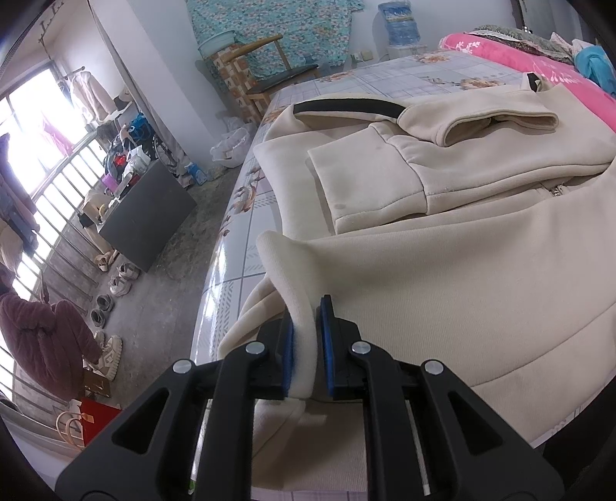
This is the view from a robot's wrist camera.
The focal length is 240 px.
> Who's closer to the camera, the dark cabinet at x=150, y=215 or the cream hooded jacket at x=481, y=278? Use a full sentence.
In the depth comparison of the dark cabinet at x=150, y=215 and the cream hooded jacket at x=481, y=278, the closer one is the cream hooded jacket.
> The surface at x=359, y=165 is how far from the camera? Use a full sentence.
Relative to the camera, the surface at x=359, y=165 sits at a depth of 17.4cm.
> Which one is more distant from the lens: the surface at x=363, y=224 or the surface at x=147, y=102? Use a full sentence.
Between the surface at x=363, y=224 and the surface at x=147, y=102, the one lying at greater depth is the surface at x=147, y=102.
